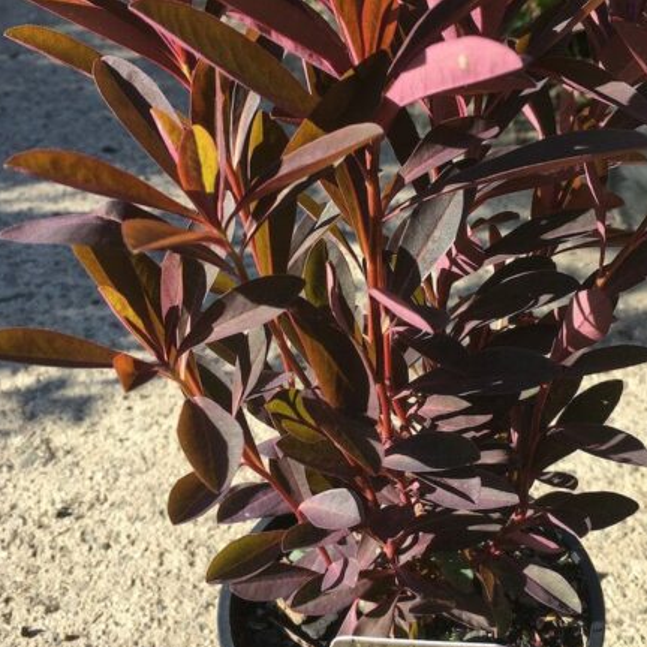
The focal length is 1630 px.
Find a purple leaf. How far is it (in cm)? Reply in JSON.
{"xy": [459, 71], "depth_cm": 48.6}
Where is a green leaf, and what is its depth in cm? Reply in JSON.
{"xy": [93, 177], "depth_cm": 52.7}
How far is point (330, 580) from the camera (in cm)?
69.2
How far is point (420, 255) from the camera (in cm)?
59.1
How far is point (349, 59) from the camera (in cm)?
53.3
